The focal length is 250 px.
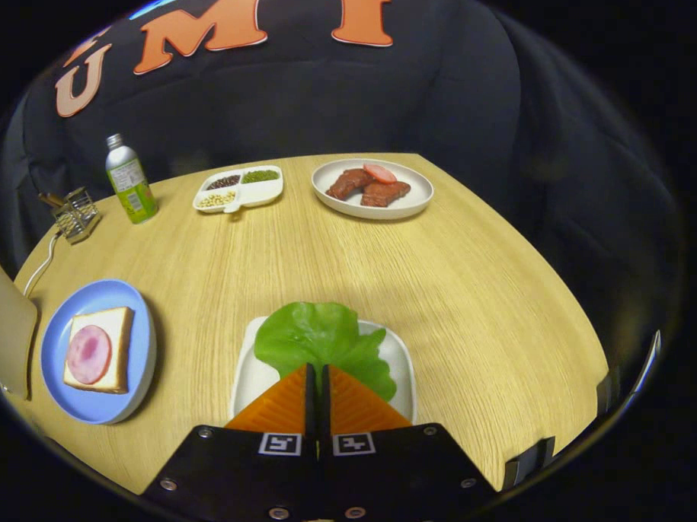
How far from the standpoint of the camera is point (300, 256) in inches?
10.93

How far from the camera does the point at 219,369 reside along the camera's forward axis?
165 millimetres

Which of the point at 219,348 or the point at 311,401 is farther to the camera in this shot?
the point at 219,348

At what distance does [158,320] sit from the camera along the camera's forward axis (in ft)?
0.62

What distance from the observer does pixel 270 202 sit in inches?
14.61

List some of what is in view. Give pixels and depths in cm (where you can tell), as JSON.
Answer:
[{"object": "round pink ham slice", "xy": [89, 354]}, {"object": "cream toaster", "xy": [1, 324]}, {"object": "wooden table", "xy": [450, 287], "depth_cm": 25.7}, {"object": "small wire holder", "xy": [77, 214]}, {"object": "white cable", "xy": [42, 265]}, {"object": "green lettuce leaf", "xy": [312, 334]}]

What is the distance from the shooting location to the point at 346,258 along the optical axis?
0.28m

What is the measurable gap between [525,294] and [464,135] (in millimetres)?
563

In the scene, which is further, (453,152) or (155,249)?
(453,152)

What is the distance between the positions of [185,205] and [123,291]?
240 millimetres

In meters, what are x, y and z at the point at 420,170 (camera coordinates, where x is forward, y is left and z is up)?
(0.523, -0.171, 0.238)

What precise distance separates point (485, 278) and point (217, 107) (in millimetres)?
682

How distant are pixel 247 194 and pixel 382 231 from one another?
0.737ft

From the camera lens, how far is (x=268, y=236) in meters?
0.30

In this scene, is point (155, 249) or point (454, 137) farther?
point (454, 137)

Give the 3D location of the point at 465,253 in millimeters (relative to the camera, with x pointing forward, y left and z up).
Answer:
(307, -156, 12)

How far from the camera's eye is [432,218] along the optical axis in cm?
36.9

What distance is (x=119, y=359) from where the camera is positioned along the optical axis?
0.425 ft
